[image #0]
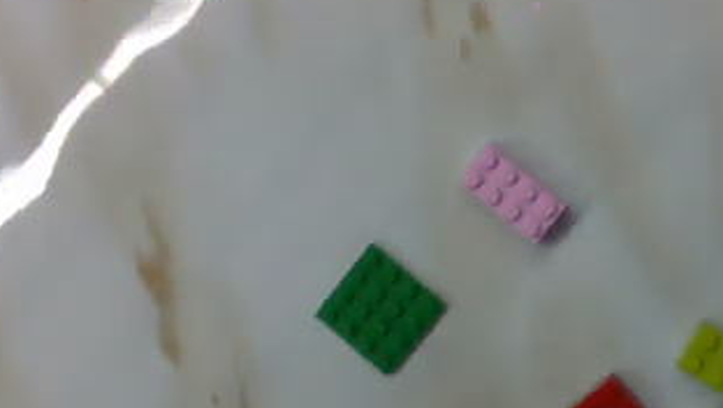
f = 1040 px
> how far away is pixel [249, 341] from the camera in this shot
36.2 centimeters
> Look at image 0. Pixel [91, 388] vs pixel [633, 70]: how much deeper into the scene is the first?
5.8 centimeters
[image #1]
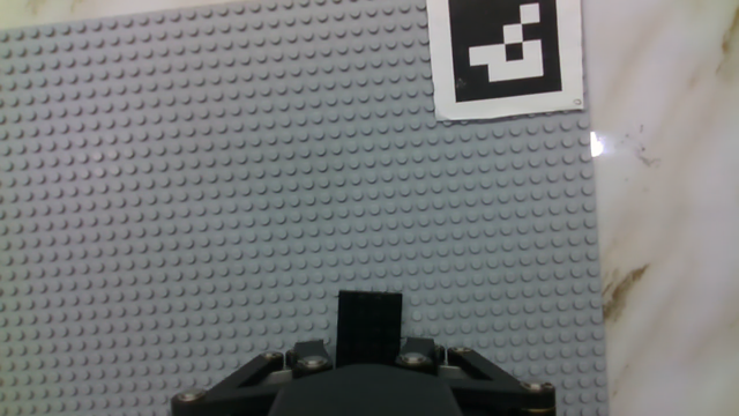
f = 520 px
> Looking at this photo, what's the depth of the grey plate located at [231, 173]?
26.0 centimeters
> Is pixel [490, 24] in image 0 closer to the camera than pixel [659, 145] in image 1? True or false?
false
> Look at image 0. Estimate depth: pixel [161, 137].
36.7 centimeters
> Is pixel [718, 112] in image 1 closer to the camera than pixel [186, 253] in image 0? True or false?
true
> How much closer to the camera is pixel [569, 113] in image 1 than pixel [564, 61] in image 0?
7.5 centimeters
